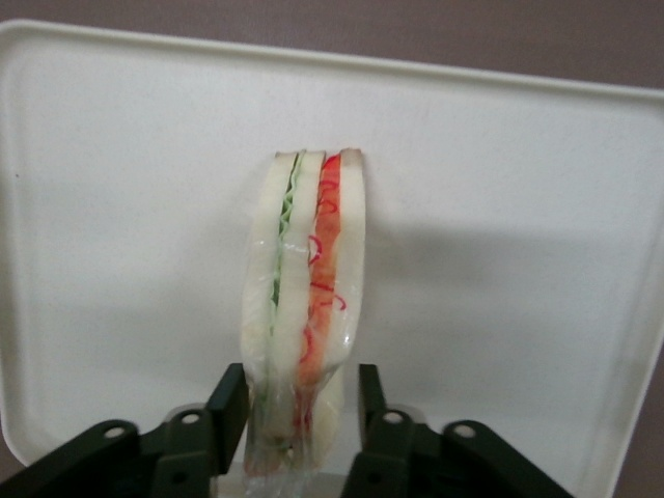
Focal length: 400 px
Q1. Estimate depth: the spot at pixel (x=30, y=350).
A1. Approx. 248 millimeters

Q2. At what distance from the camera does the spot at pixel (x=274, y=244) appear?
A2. Approx. 157 millimeters

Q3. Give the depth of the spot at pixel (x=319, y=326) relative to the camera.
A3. Approx. 148 millimeters

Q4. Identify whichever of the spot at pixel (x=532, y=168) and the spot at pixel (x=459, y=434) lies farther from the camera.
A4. The spot at pixel (x=532, y=168)

